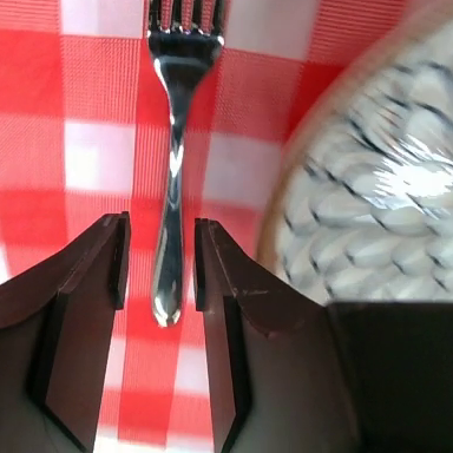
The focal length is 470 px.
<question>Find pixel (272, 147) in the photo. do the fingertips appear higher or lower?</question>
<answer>lower</answer>
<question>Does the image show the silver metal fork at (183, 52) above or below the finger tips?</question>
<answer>above</answer>
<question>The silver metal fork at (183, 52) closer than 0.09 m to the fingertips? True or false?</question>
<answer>true</answer>
